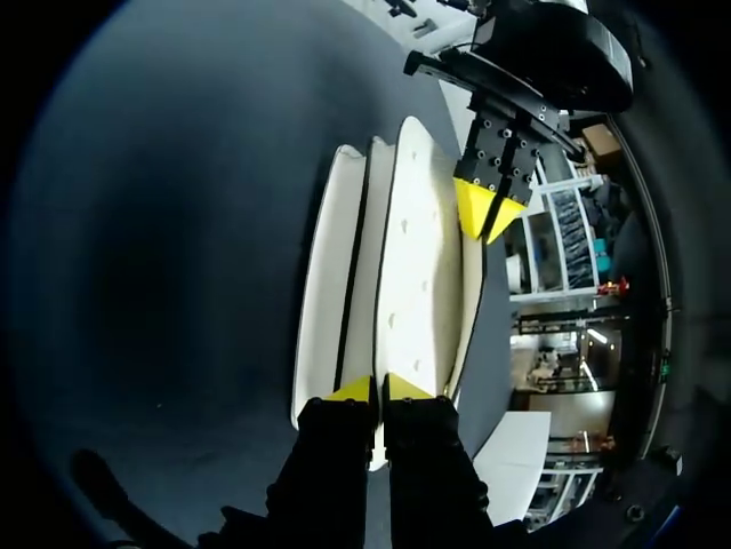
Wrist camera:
The z-distance from the camera to the spot at pixel [255, 300] is 4.6 inches.
Of the spot at pixel [296, 146] and the spot at pixel [184, 309], the one in front from the camera's view is the spot at pixel [184, 309].
The distance from the camera to the spot at pixel [548, 327] comes out to 83.4 inches.
